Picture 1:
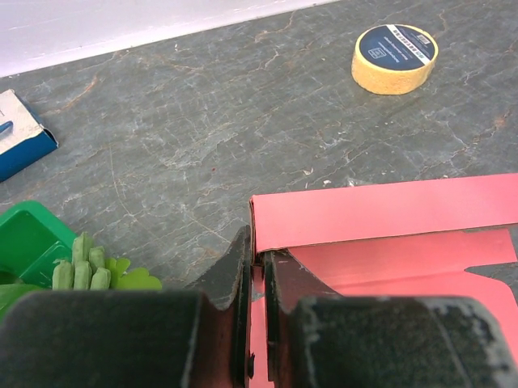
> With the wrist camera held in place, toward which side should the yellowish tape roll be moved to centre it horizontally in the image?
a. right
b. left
b. left
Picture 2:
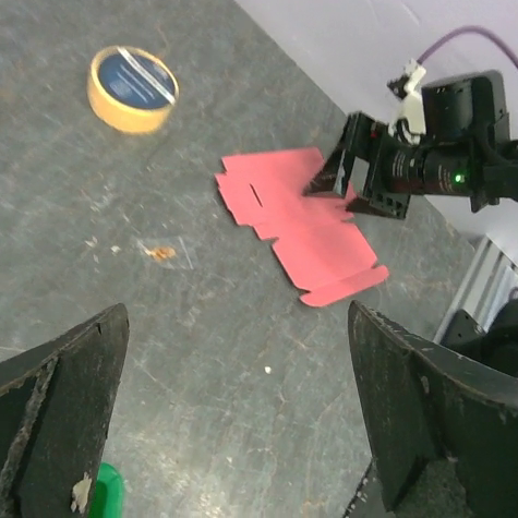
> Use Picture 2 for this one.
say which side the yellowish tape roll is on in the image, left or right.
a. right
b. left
b. left
